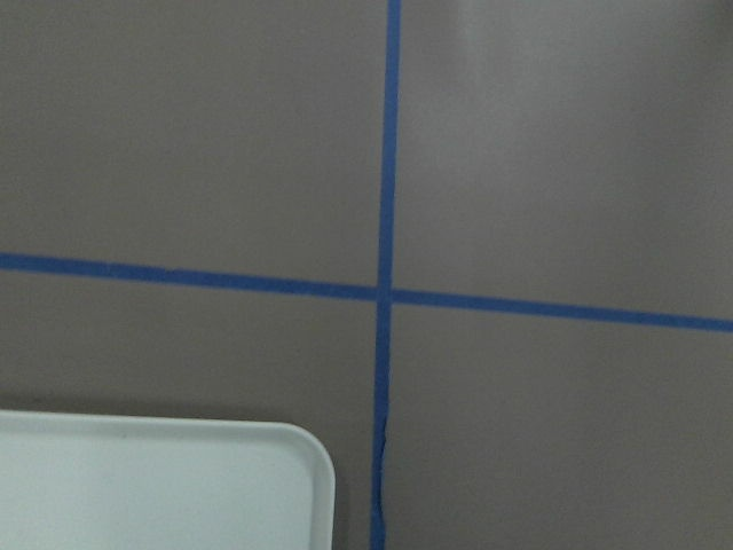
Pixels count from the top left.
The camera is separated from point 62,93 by 312 mm.
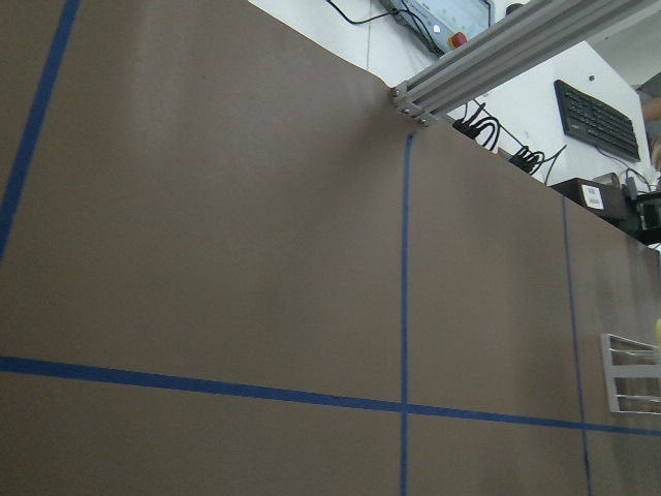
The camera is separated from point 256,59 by 509 mm.
